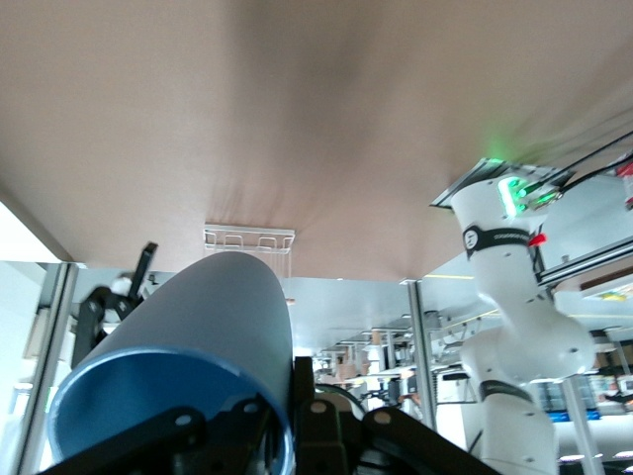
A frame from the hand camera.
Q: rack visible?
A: yes
